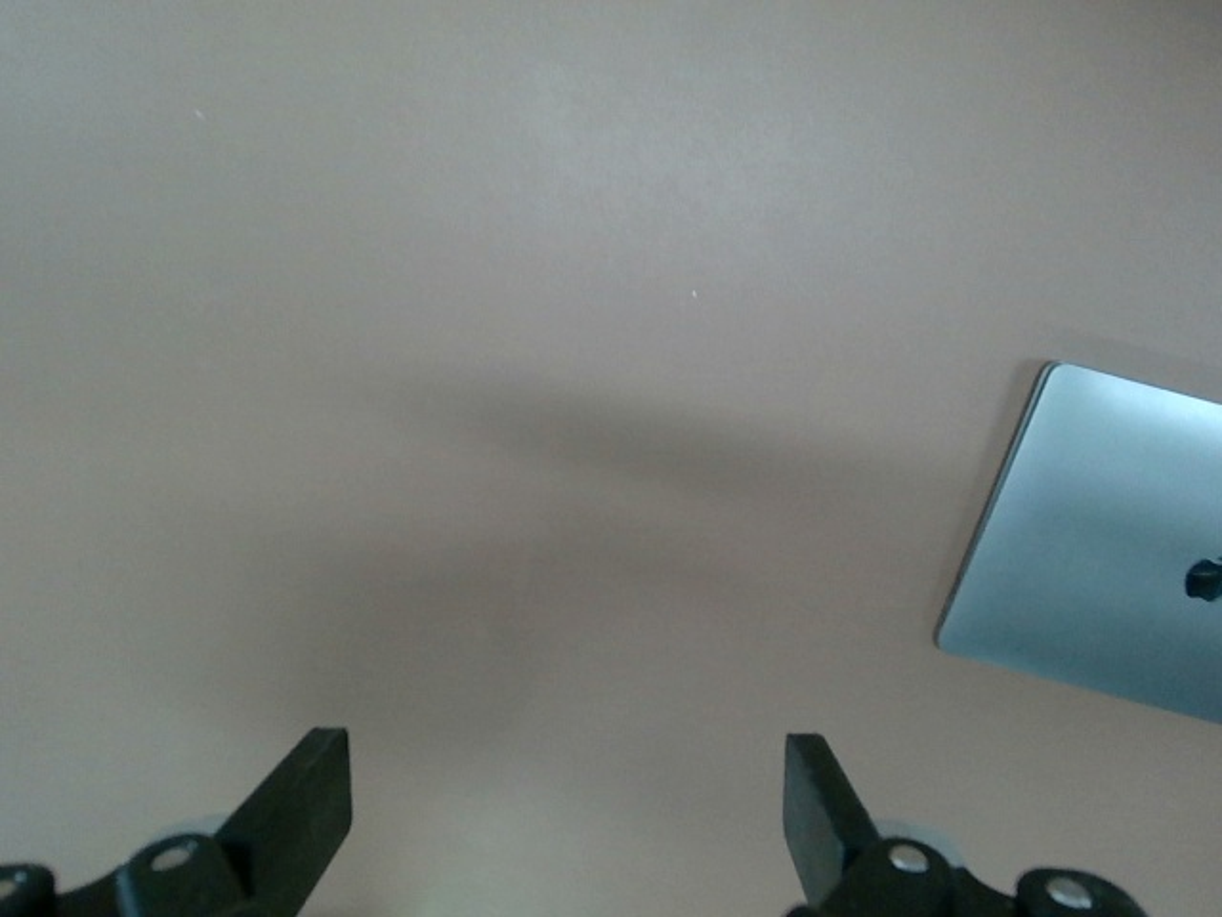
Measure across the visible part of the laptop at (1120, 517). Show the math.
Actual size ≈ 20.9 cm
Endpoints: (1077, 683), (1154, 387)
Apparent size = √((1154 − 1077)² + (683 − 387)²) = 306 px
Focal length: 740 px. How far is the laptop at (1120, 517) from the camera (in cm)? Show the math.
Distance from the camera = focal length × actual size ÷ apparent size = 740 × 20.9 ÷ 306 = 50.5 cm
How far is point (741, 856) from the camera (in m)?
0.570
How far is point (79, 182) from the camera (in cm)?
47.1
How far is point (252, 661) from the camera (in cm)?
55.1
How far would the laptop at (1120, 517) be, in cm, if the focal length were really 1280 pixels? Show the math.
Distance from the camera = focal length × actual size ÷ apparent size = 1280 × 20.9 ÷ 306 = 87.4 cm
